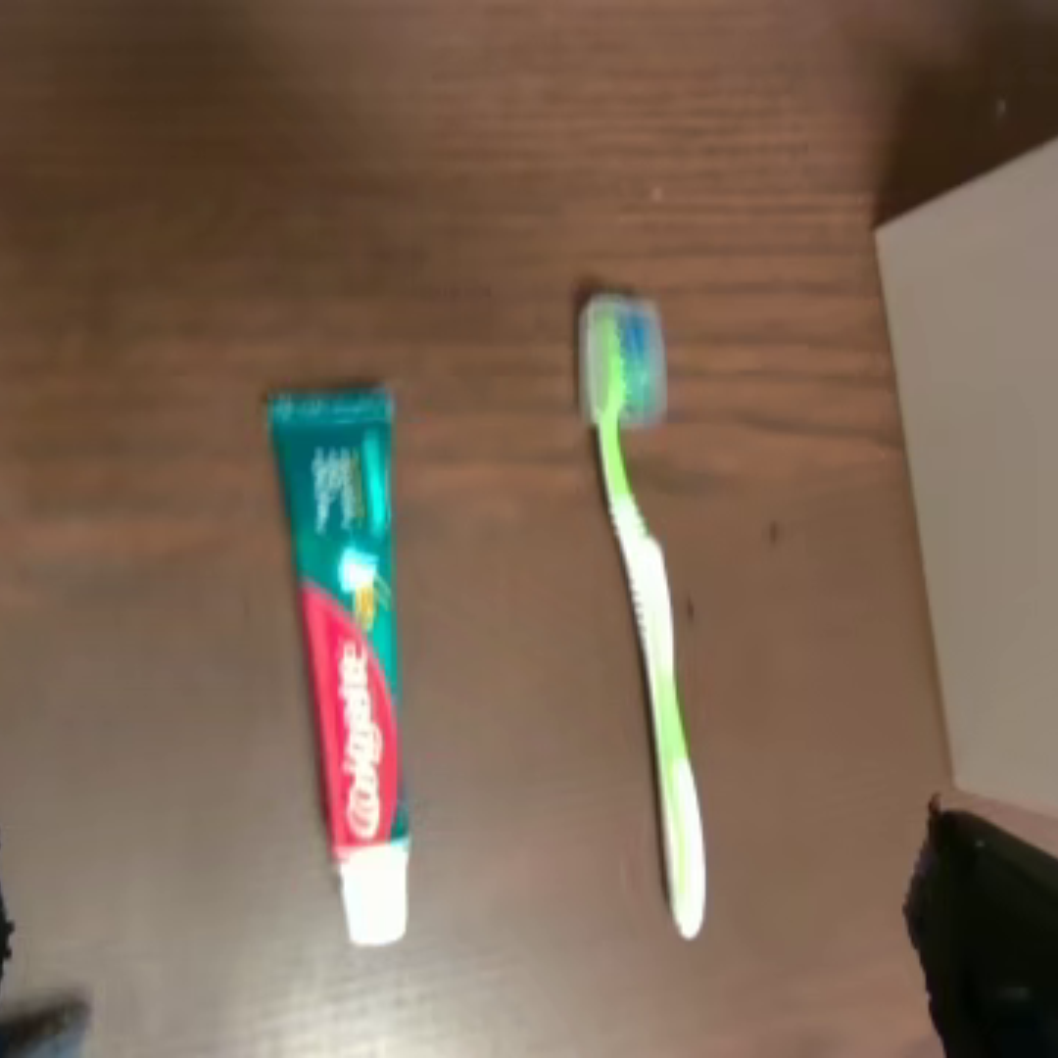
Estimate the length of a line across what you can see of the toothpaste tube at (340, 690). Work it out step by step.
Physical span ≈ 15.0 cm
Edge pixels: (328, 395), (351, 938)
Apparent span = sqrt((351 - 328)^2 + (938 - 395)^2) = 543 px
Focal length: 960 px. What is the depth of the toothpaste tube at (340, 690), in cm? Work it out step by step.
Depth = focal length * physical span / apparent span = 960 * 15.0 / 543 = 26.5 cm
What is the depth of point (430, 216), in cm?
28.2
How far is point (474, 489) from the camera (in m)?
0.282
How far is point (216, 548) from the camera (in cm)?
26.2
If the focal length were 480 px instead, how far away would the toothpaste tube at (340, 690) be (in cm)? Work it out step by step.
Depth = focal length * physical span / apparent span = 480 * 15.0 / 543 = 13.3 cm
